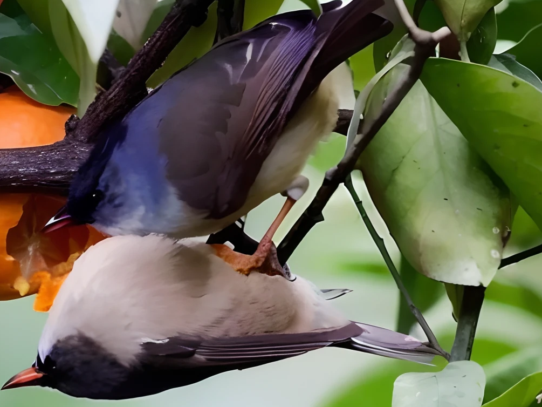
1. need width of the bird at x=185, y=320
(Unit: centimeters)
3.6 centimetres
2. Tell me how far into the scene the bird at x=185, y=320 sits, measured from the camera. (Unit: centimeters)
26.0 centimetres
